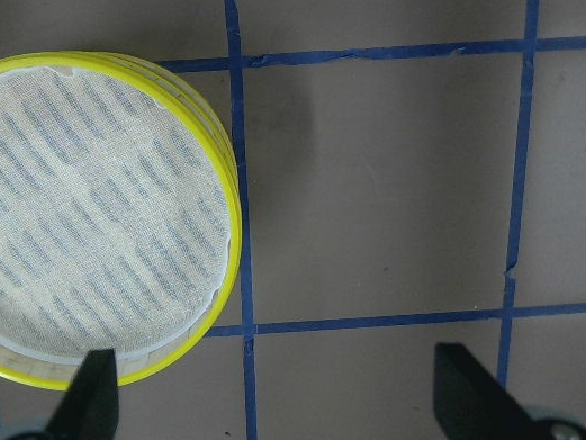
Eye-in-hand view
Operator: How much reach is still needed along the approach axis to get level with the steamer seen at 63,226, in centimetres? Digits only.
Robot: 20.7
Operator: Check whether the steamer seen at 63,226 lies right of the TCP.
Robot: Nope.
